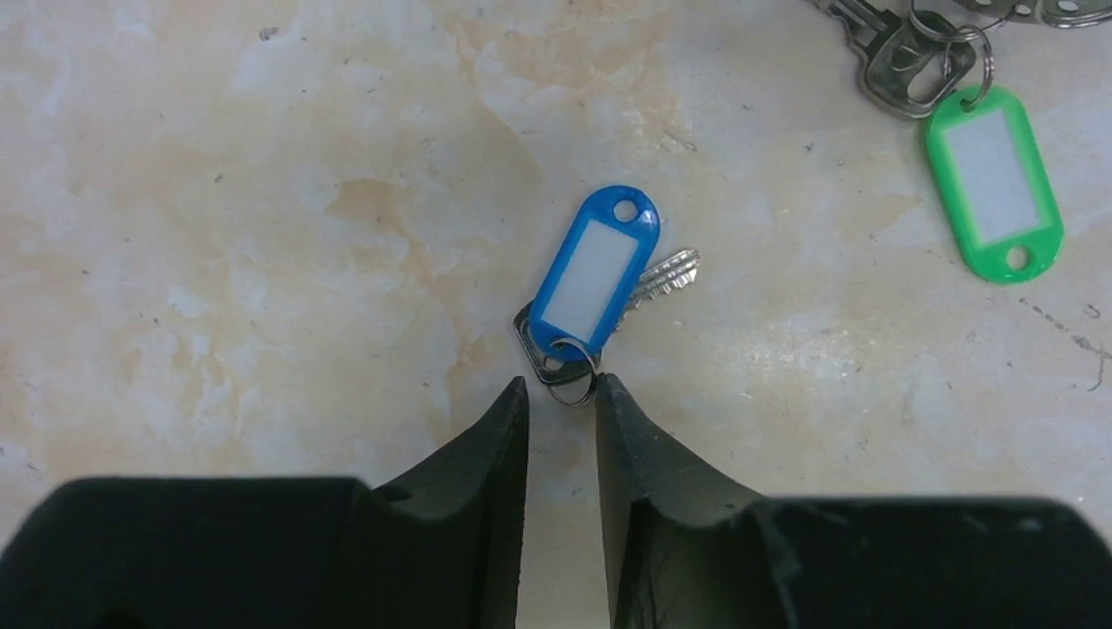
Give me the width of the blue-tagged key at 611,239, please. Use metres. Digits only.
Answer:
0.022
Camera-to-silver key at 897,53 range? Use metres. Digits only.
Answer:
0.138
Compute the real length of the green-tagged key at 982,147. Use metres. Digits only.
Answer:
0.048
